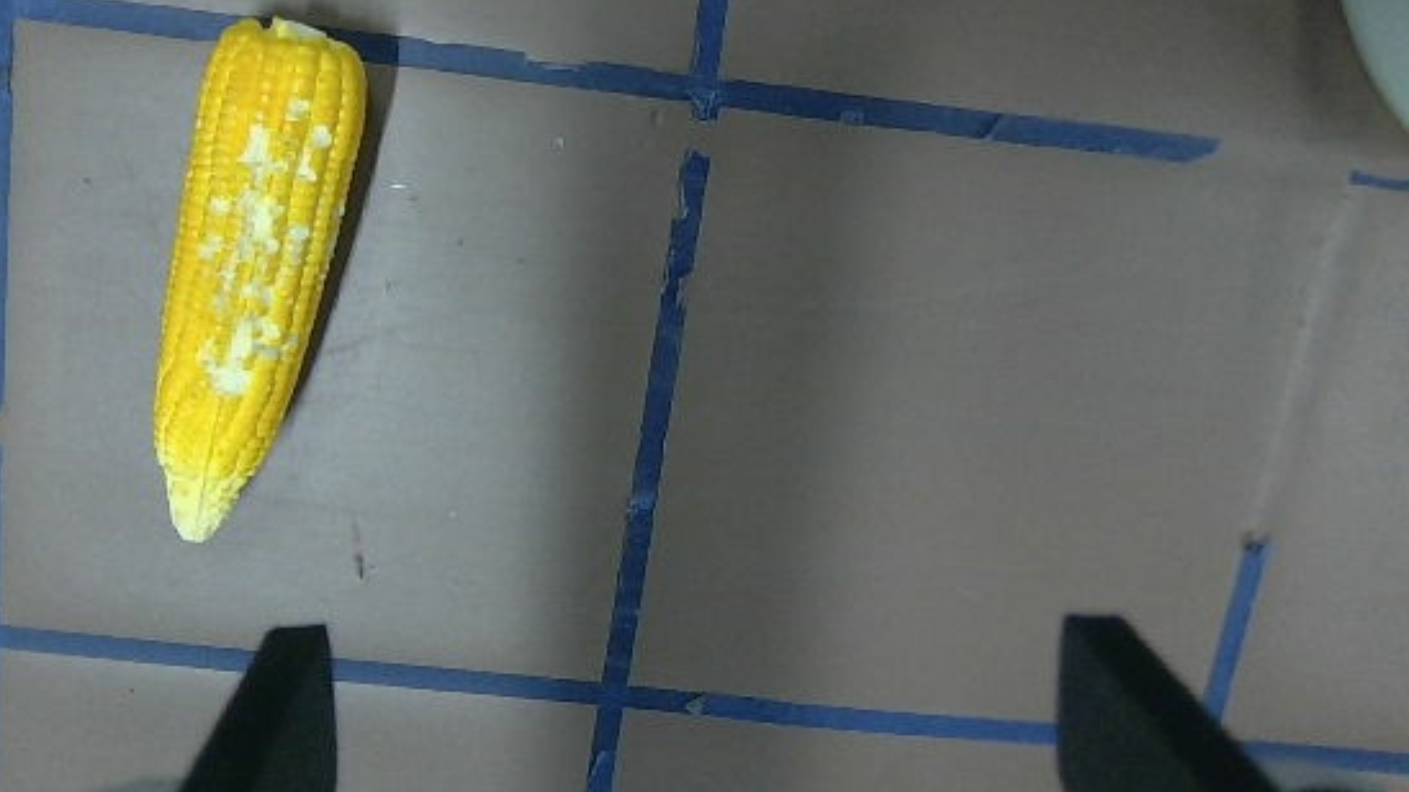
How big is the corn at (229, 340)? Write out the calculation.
Real size ~ 17.7 cm
Endpoints: (185, 536), (300, 27)
Apparent size = sqrt((300 - 185)**2 + (536 - 27)**2) = 522 px
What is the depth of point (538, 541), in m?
0.446
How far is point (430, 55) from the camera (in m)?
0.404
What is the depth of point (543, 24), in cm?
40.2
